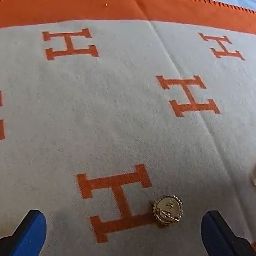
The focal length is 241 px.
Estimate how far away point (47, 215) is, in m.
0.14
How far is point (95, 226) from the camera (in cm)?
13.7
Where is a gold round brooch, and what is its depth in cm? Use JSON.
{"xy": [167, 210], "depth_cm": 14.4}
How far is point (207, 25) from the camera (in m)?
0.26
